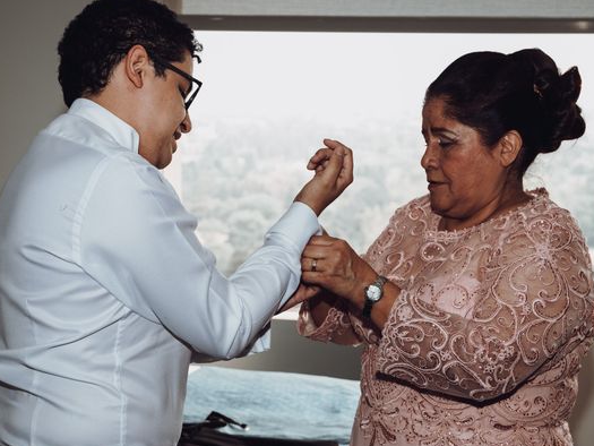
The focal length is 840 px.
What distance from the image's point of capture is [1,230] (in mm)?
1331

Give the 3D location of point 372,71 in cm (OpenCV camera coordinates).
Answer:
(34, -69, 382)

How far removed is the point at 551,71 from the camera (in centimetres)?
166

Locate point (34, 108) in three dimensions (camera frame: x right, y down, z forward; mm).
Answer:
(-1228, -537, 3934)

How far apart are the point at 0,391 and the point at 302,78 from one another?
272 cm

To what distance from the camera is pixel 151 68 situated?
4.67ft

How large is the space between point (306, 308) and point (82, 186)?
77 centimetres

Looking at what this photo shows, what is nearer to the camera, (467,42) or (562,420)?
(562,420)

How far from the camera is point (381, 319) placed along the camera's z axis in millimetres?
1558

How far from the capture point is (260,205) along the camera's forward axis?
13.2 ft

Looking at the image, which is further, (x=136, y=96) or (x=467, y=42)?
(x=467, y=42)

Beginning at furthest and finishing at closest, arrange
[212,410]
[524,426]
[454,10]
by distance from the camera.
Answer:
[454,10] > [212,410] > [524,426]

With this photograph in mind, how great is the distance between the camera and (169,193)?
4.34 feet

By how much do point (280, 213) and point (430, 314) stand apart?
8.48 ft

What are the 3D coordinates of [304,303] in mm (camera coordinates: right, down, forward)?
(18, 183, 1899)

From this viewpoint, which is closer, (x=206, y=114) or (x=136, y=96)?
(x=136, y=96)

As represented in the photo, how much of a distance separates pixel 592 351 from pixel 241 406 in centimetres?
166

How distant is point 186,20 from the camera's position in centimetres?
375

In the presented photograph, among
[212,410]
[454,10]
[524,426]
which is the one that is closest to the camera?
[524,426]

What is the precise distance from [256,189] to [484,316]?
2.63m

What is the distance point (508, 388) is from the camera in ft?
4.92

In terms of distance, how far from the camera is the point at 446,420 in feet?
5.24

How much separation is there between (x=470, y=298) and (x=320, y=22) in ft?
7.49
